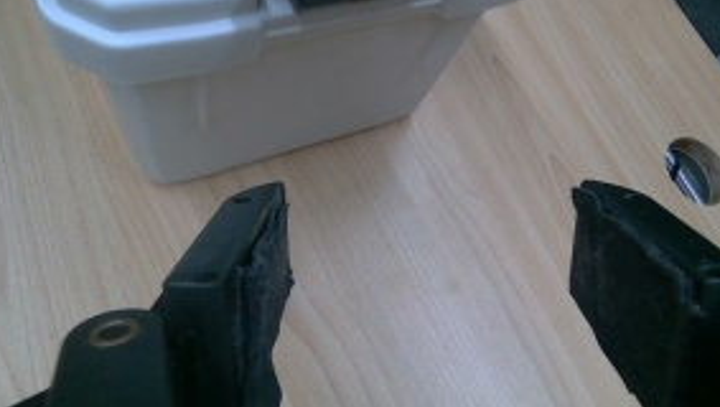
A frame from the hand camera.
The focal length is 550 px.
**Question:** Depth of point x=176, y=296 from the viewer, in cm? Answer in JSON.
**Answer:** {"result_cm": 7.0}

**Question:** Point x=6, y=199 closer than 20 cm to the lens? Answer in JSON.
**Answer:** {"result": false}

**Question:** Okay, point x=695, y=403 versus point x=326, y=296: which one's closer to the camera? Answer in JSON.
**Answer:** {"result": "point x=695, y=403"}

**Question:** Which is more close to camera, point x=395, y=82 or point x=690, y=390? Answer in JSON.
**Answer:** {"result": "point x=690, y=390"}

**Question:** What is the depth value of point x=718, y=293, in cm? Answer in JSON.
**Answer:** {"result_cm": 6.7}

